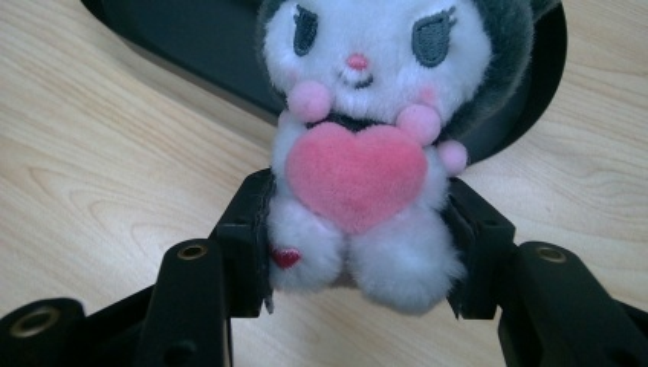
Query: For this image, determine the depth of pixel (49, 31).
Result: ~21.6 cm
Query: For this image, determine the depth of pixel (223, 28).
Result: ~21.0 cm
Query: For this image, determine the depth of pixel (295, 303).
Result: ~18.5 cm
Query: For this image, determine the depth of pixel (226, 64).
Result: ~20.6 cm
Query: For this image, determine the depth of pixel (578, 61).
Result: ~20.2 cm
Query: For this image, determine the depth of pixel (243, 110).
Result: ~20.3 cm
Query: From the camera, how far is pixel (75, 210)?
Result: ~19.7 cm
